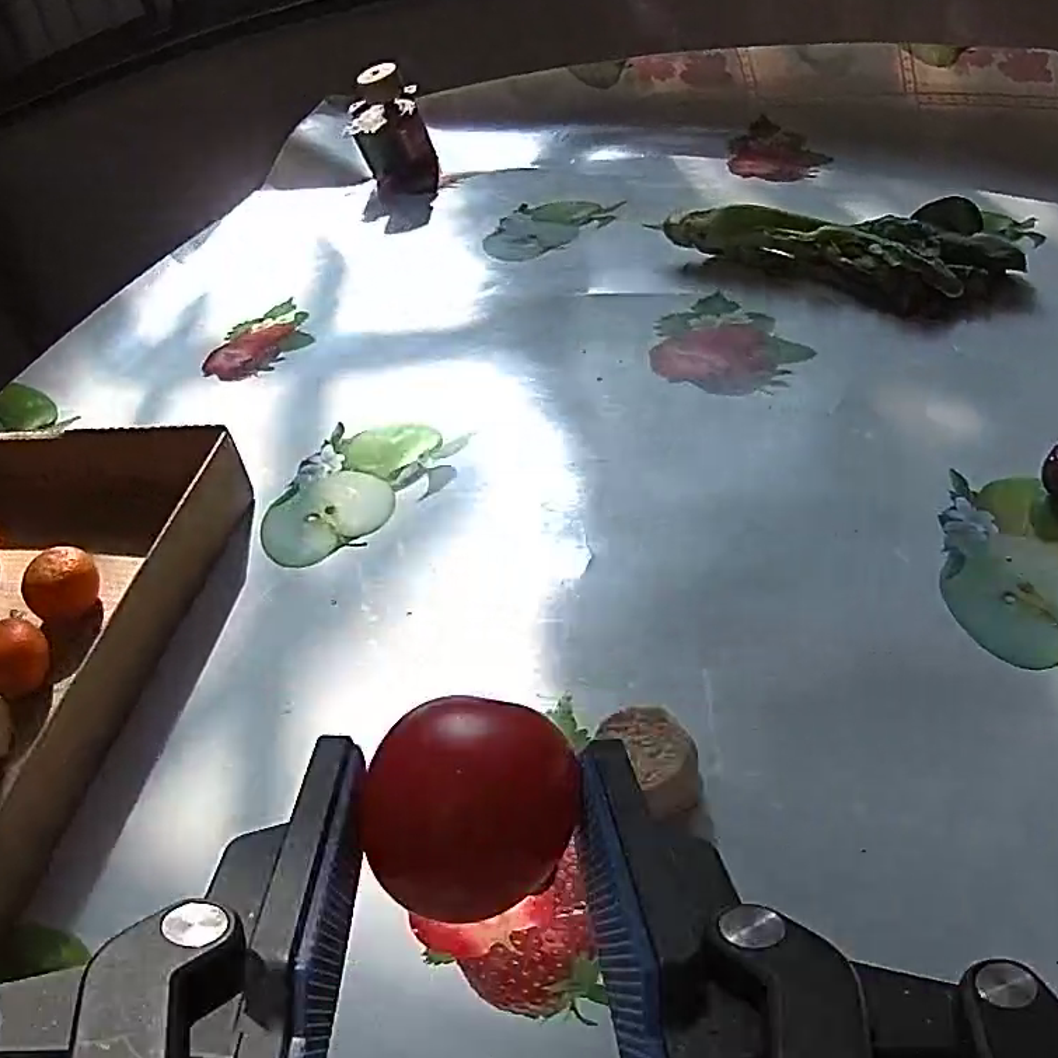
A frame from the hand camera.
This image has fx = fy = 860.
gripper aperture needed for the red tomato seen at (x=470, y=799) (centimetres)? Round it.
That'd be about 3 cm.

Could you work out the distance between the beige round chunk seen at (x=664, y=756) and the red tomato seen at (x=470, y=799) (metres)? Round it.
It's about 0.12 m.

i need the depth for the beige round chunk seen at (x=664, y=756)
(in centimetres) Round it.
About 21 cm.

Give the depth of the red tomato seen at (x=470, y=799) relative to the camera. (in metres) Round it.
Roughly 0.10 m.

